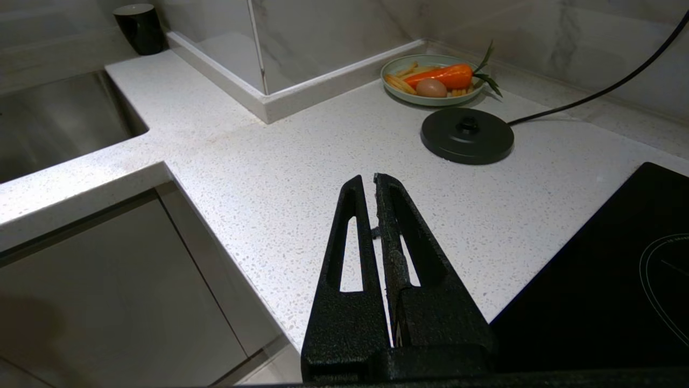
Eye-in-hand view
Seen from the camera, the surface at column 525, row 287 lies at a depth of 0.358 m.
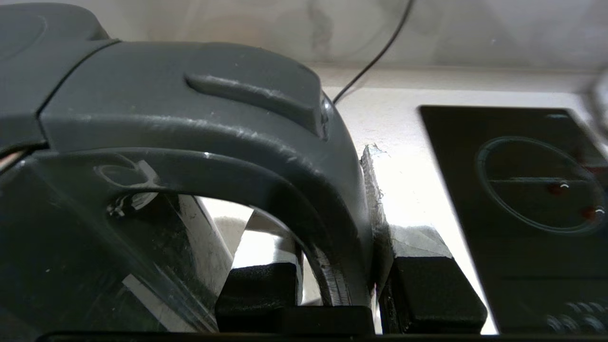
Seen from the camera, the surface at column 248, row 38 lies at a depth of 0.547 m.
